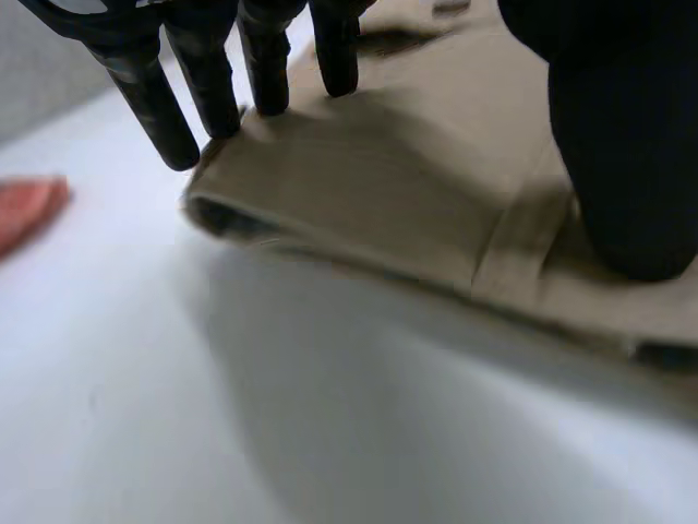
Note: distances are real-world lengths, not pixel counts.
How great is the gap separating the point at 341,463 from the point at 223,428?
4.2cm

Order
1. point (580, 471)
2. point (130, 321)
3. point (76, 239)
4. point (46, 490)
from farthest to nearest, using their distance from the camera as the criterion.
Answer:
point (76, 239) → point (130, 321) → point (46, 490) → point (580, 471)

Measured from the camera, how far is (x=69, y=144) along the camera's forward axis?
16.52 inches

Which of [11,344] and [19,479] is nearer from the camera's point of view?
[19,479]

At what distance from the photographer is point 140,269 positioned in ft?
0.69

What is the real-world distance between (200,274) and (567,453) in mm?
156

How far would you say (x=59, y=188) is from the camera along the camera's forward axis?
0.29 metres

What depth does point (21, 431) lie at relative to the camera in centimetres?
15.6

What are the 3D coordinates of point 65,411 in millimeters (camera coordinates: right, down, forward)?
(-105, 54, 157)

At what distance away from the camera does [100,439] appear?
144 millimetres

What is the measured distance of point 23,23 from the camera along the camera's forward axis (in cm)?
48.5

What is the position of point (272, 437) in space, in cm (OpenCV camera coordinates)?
(-2.3, 5.1, 12.8)

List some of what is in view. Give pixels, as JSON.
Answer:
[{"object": "folded tan cloth", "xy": [413, 186]}]

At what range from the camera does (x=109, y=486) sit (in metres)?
0.13

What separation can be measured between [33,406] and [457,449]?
0.16 m

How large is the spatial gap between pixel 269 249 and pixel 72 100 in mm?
511

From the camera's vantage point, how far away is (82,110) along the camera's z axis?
20.99 inches
